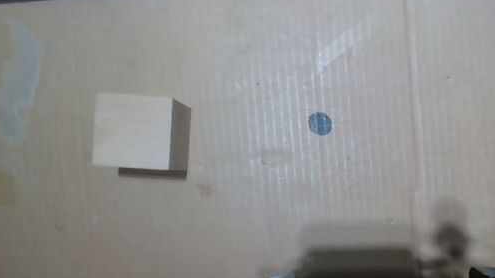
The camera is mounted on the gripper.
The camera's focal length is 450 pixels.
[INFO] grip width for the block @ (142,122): 7.8 cm
